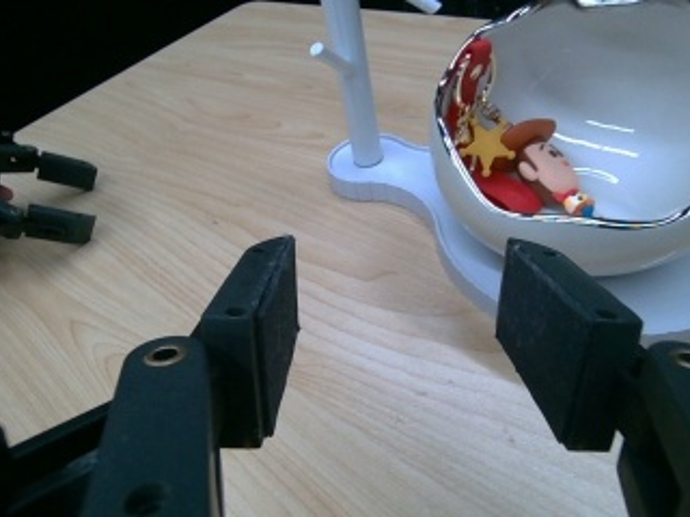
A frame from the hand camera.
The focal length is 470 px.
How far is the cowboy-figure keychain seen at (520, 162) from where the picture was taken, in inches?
9.4 inches.
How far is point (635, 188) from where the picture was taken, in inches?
9.0 inches.
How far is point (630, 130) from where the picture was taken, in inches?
9.3 inches.
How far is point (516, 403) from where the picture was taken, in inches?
7.9 inches.
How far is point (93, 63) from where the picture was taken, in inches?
31.8 inches.
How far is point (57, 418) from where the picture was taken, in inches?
9.6 inches.
